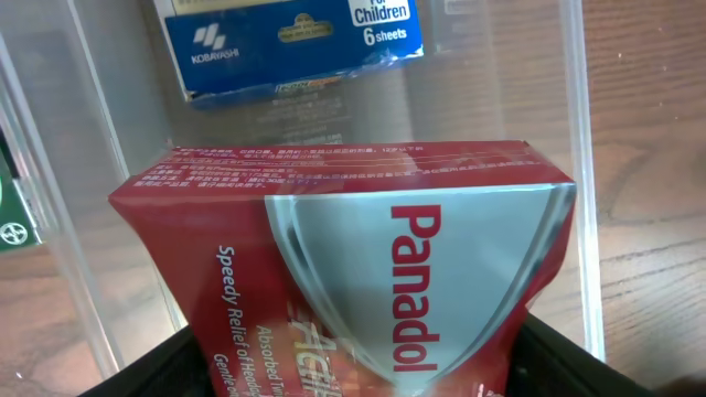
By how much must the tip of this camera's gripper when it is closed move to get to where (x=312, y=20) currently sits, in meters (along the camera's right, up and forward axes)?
(-0.015, 0.103, 0.042)

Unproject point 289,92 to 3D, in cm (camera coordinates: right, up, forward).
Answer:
(-3.2, 5.2, 17.3)

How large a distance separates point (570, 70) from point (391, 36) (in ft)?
0.444

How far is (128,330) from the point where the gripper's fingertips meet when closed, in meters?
0.132

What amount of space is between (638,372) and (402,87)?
0.937 ft

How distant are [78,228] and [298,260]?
148mm

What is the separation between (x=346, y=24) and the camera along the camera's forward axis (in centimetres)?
14.2

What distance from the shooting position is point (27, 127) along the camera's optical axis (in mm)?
146

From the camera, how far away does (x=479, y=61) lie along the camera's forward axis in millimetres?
198

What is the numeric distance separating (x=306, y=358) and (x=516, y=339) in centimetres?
4.2

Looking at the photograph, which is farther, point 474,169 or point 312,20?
point 312,20

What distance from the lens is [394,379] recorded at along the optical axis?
7.3 cm

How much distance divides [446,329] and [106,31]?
17.5 cm

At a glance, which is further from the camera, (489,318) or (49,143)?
(49,143)

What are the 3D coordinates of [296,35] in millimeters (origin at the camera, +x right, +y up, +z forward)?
(-22, 63, 137)

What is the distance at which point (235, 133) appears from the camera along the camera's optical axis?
169mm

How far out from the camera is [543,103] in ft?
0.703

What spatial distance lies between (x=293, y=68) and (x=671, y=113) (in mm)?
264

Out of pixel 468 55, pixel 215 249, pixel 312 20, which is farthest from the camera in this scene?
pixel 468 55

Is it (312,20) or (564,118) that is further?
(564,118)

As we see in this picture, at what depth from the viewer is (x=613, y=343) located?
0.261 meters

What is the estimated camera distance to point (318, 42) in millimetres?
140

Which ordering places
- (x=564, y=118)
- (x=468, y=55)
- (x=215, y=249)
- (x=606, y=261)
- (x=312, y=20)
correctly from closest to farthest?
(x=215, y=249) → (x=312, y=20) → (x=468, y=55) → (x=564, y=118) → (x=606, y=261)

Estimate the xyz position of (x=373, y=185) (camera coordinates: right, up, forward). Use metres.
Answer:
(0.003, 0.002, 0.059)

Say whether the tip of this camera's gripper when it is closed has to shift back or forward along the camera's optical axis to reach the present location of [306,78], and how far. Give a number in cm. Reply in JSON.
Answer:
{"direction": "forward", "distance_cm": 4.6}

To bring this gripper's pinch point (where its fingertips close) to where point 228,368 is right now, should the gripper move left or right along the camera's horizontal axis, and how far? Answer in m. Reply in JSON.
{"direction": "left", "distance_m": 0.025}

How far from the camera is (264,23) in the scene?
0.434 ft
